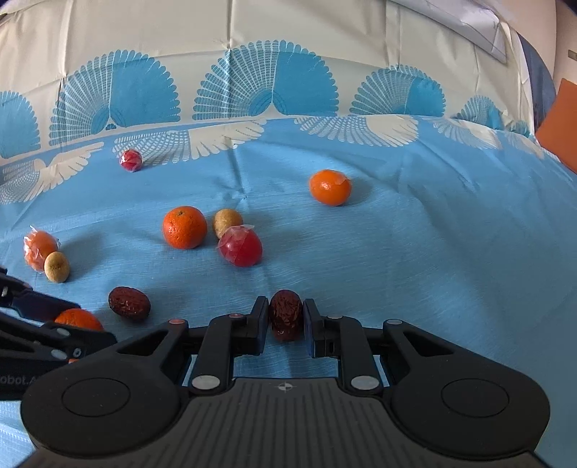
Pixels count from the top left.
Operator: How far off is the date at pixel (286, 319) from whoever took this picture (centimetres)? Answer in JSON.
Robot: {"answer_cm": 12.8}
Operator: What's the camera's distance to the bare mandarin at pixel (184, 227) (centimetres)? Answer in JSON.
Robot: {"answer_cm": 20.0}
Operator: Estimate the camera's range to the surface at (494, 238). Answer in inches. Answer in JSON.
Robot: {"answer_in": 8.8}
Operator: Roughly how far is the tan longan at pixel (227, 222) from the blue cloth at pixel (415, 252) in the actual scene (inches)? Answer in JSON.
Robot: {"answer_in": 6.1}
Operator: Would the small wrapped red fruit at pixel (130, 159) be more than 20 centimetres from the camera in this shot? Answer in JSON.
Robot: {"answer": true}
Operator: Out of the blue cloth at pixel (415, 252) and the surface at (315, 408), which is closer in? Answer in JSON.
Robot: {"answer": "surface at (315, 408)"}
